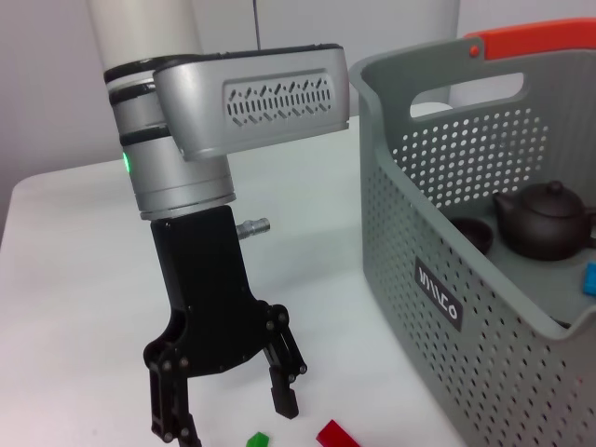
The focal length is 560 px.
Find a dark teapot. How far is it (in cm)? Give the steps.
Pixel: (545, 218)
Endpoints: (534, 183), (553, 260)
Size in the image = sqrt((553 - 534)^2 + (260 - 183)^2) = 79 px
True size: about 7.3 cm
Distance = focal length * true size / size in the image = 560 * 7.3 / 79 = 51.7 cm
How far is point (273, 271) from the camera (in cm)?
53.9
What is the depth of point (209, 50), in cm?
71.5
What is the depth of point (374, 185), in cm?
42.6
